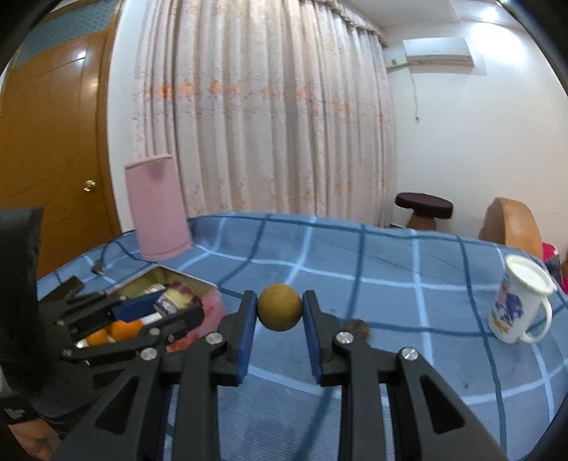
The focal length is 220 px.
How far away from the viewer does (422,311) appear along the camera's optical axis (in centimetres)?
24.1

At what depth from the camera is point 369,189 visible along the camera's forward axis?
6.600 ft

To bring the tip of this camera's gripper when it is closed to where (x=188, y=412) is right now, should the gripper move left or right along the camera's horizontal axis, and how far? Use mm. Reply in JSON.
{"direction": "left", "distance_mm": 25}

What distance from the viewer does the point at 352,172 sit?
1.812 meters

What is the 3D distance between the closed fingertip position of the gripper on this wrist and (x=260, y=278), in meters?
0.236

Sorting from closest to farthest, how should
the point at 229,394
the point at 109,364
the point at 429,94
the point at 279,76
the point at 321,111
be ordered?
the point at 109,364 → the point at 229,394 → the point at 279,76 → the point at 321,111 → the point at 429,94

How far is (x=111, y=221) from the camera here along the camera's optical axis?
921 mm

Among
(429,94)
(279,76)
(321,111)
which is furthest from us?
(429,94)

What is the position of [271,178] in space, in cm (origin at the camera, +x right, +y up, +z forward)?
(-4.0, 40.4, 132.4)

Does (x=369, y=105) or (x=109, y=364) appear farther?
(x=369, y=105)

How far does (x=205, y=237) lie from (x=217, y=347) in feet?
1.559

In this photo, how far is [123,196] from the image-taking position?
92.5 cm

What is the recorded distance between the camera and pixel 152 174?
1.258 feet

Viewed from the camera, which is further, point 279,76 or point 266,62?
point 279,76

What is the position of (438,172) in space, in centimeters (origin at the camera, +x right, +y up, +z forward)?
(177.9, 77.9, 182.0)

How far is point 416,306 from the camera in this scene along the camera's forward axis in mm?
255

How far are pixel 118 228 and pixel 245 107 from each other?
1.020 metres

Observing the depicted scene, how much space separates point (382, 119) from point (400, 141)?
1.273ft

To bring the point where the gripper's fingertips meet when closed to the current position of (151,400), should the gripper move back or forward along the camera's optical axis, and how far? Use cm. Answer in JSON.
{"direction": "back", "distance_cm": 8.4}

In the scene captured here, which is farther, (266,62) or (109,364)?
(266,62)

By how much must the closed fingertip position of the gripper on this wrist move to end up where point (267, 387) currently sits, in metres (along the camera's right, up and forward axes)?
(-0.011, -0.103, 0.048)

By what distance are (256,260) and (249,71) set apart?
126.7 centimetres

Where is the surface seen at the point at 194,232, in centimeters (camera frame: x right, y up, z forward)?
(-21.9, 2.8, 54.4)

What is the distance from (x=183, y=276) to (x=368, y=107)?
2.235 m

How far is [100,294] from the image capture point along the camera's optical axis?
13.7 centimetres

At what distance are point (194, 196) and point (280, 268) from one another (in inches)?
34.64

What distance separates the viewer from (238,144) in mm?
1151
